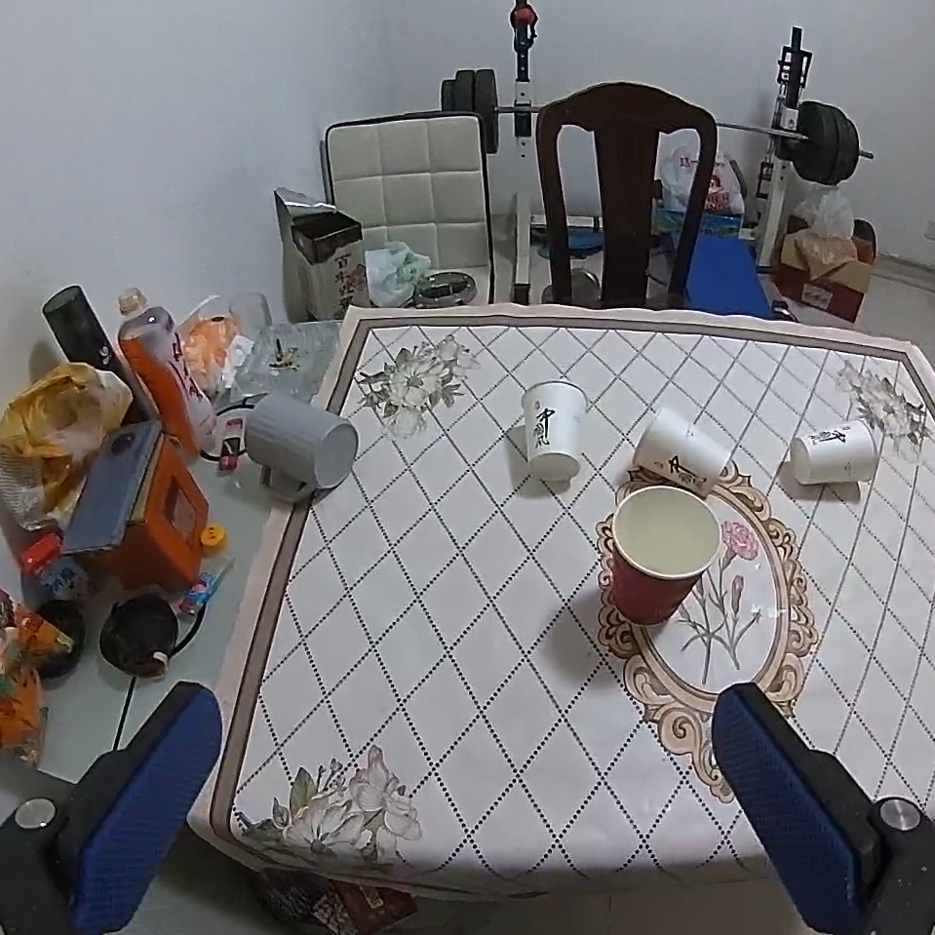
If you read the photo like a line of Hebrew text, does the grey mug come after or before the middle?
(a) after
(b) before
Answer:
(a) after
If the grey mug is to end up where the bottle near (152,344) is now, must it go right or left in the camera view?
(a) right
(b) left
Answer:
(b) left
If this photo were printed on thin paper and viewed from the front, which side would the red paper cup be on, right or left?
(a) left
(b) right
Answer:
(b) right
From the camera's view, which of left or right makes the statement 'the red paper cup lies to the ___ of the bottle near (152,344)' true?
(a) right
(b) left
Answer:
(a) right
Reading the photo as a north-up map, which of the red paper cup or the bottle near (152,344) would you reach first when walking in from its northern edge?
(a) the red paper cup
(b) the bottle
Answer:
(b) the bottle
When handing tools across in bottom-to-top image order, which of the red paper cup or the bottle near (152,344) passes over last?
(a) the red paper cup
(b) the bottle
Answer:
(b) the bottle
